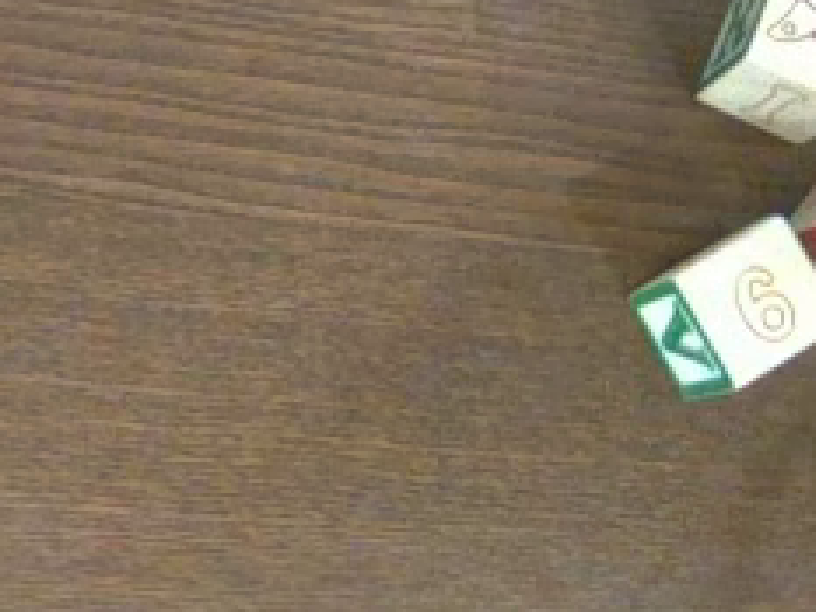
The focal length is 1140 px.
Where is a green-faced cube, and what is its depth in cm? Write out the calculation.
Location: (733, 309)
Opposite edges: (658, 355), (811, 269)
Span in the image = sqrt((811 - 658)^2 + (355 - 269)^2) = 176 px
Real span ≈ 3.9 cm
Depth = focal length * real span / span in the image = 1140 * 3.9 / 176 = 25.3 cm
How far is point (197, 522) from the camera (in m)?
0.275
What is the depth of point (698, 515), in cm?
28.5
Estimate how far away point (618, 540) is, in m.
0.284
